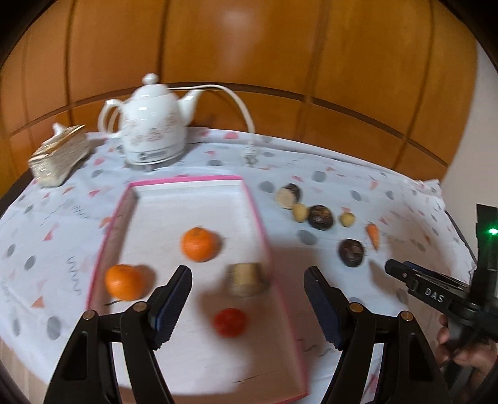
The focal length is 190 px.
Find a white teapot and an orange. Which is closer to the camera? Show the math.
White teapot: pixel (152, 124), depth ≈ 29.8 cm
Orange: pixel (200, 245), depth ≈ 19.3 cm
Comparison: 19.3 < 29.8
Answer: orange
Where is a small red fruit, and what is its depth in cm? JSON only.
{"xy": [230, 322], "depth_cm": 14.5}
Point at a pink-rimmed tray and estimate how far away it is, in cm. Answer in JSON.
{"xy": [228, 215], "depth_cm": 27.4}
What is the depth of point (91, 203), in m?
0.260
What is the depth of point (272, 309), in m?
0.176
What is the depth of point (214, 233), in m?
0.246
